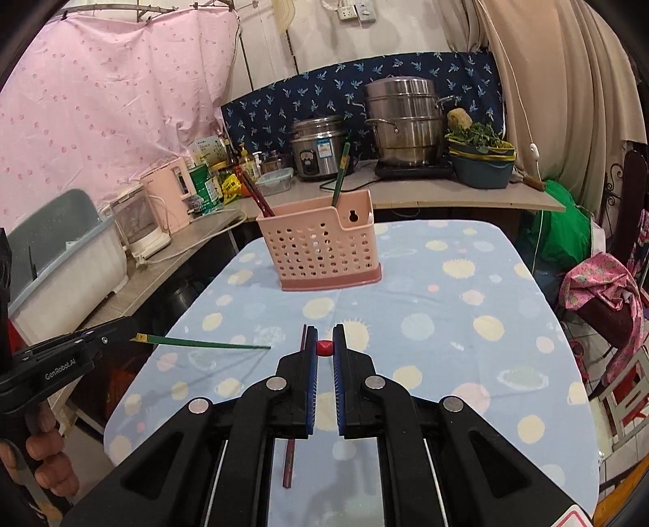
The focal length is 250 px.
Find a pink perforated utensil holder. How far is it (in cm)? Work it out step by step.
Pixel: (321, 246)
Edge pixels: (269, 252), (375, 235)
Span in pixels = √((375 − 269)² + (252 − 235)²) = 107 px
Actual span ≈ 18.1 cm
Depth = focal length × actual span / span in pixels = 250 × 18.1 / 107 = 42.3 cm
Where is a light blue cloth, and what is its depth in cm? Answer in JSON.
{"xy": [456, 317], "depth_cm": 31.6}
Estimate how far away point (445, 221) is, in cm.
56.7
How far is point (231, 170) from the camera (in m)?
1.067
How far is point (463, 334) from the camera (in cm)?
28.9
